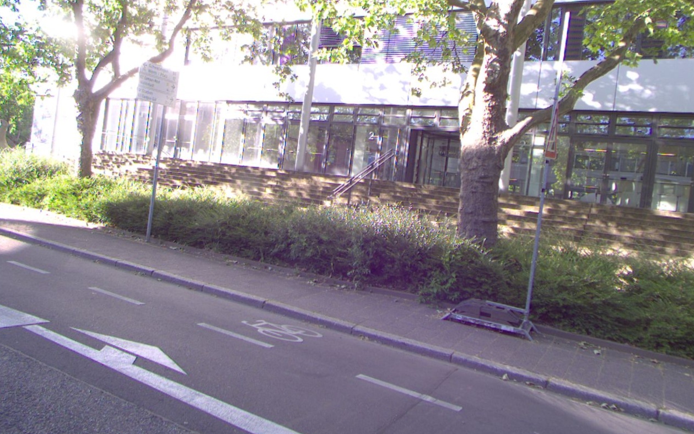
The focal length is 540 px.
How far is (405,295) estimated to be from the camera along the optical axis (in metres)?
8.58

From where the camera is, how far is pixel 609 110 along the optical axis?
19096 millimetres

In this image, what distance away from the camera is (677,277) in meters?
8.13

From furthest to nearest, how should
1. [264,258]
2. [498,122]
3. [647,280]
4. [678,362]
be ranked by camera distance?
[264,258] → [498,122] → [647,280] → [678,362]

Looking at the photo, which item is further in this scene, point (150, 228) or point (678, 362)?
point (150, 228)

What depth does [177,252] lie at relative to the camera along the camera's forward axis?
10.4 metres

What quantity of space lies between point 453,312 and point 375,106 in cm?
1647

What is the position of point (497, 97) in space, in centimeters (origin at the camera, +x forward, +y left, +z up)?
(872, -236, 181)

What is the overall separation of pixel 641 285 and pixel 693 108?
1282 cm

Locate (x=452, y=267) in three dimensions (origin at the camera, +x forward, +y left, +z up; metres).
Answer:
(8.30, -1.56, -0.71)

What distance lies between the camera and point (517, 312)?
7563 mm

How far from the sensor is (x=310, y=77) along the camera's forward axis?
20.2 metres

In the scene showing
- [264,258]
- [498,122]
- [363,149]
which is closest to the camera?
[498,122]

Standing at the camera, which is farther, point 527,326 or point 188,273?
point 188,273

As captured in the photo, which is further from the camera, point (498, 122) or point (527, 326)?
point (498, 122)

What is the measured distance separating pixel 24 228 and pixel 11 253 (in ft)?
9.46

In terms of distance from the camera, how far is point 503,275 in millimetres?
7995

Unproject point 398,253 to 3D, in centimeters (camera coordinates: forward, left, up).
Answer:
(874, -80, -55)

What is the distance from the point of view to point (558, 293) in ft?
25.6

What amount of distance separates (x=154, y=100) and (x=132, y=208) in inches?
100

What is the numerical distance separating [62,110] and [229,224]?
28649 millimetres

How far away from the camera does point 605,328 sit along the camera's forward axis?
294 inches

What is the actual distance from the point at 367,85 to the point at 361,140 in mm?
2459
